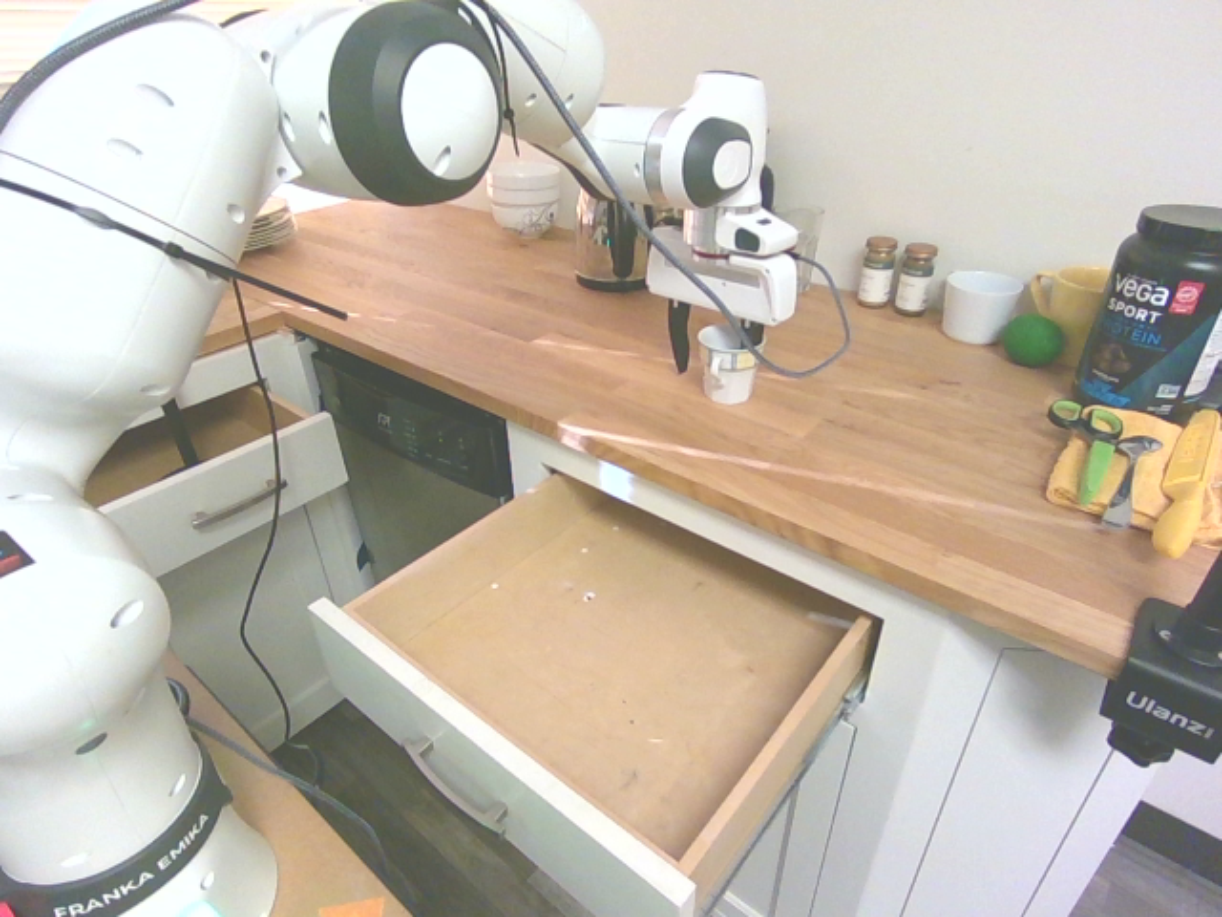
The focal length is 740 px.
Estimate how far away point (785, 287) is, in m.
0.819
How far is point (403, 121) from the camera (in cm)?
38.3
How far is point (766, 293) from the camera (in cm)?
82.6
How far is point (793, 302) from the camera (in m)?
0.838
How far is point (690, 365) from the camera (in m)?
0.976
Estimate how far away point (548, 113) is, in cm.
54.3
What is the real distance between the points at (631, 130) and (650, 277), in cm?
22.5
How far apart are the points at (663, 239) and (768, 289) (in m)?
0.159
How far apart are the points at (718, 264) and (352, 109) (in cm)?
54.7
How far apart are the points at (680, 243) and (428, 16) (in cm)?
53.3
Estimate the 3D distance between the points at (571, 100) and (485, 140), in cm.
15.2
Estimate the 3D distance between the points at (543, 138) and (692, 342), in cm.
42.7
